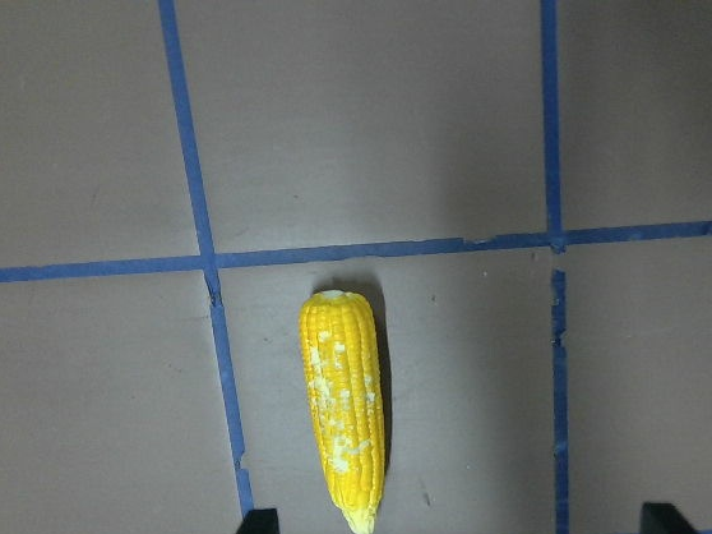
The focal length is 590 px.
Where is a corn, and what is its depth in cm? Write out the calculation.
Location: (338, 341)
Edges: (312, 418), (382, 410)
Size in the image = sqrt((382 - 312)**2 + (418 - 410)**2) = 70 px
Actual size ~ 4.6 cm
Distance from the camera = focal length * actual size / size in the image = 590 * 4.6 / 70 = 38.8 cm
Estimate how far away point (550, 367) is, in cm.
42.0
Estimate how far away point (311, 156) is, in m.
0.385
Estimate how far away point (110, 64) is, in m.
0.372
